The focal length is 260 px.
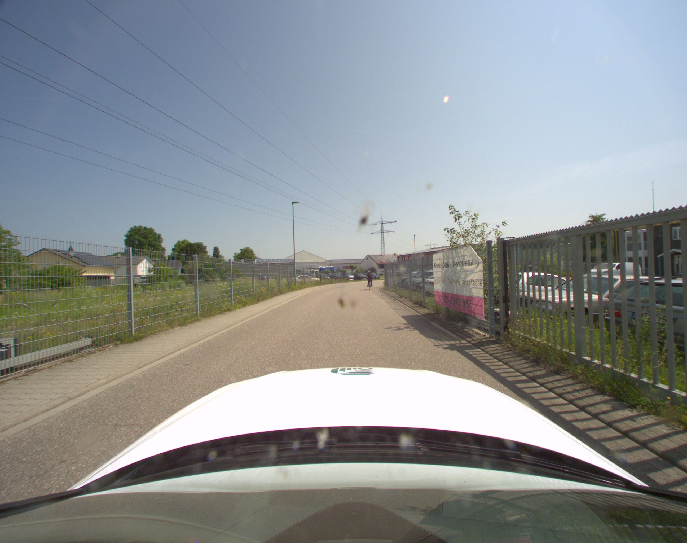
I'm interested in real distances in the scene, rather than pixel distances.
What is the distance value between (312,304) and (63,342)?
8054mm

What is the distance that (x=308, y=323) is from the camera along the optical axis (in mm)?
7519

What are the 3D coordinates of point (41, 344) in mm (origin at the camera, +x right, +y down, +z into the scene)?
(-5690, 1361, 4764)

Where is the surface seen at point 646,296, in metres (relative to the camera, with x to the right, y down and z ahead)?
(3.29, 0.28, 2.84)

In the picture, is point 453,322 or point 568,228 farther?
point 453,322

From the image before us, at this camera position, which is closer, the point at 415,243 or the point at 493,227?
the point at 493,227

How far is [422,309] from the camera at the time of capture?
32.1 ft

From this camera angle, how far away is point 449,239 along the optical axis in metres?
7.61

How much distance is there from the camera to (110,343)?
5311 millimetres

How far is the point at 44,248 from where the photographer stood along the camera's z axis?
4.21 metres

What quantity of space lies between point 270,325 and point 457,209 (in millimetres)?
6140

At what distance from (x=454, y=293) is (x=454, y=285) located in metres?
0.27

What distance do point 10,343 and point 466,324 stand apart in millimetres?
8950

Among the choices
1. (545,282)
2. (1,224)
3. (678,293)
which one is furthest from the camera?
(1,224)

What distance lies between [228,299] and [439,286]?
822 centimetres

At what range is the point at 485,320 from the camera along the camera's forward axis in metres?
6.06

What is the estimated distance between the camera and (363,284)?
29430mm

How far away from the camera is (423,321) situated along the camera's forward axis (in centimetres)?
773

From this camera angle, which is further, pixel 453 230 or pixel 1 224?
pixel 1 224

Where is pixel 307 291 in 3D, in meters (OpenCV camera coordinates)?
(-3.20, 1.69, 20.24)

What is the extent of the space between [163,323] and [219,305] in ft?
10.4

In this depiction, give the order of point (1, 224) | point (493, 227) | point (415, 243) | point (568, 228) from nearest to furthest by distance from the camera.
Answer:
1. point (568, 228)
2. point (493, 227)
3. point (1, 224)
4. point (415, 243)

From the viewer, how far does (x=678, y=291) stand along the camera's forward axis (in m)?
2.58
